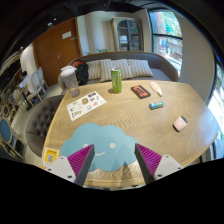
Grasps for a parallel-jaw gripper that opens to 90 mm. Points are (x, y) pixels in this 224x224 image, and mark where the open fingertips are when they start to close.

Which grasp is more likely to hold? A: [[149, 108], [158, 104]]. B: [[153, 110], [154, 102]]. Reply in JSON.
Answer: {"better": "B", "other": "finger_hits_object"}

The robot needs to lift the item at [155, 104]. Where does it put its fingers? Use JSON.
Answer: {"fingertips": [[154, 112], [155, 101]]}

